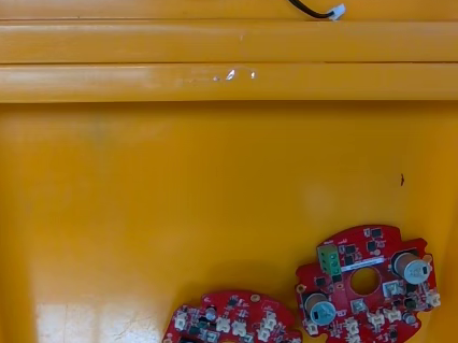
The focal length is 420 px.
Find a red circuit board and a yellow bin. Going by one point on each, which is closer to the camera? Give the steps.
Red circuit board: at (390, 312), depth ≈ 27.7 cm
Yellow bin: at (97, 144), depth ≈ 24.5 cm
Depths: 24.5 < 27.7
Closer to the camera: yellow bin
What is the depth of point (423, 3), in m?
0.224
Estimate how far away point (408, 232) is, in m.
0.273
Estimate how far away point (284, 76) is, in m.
0.175
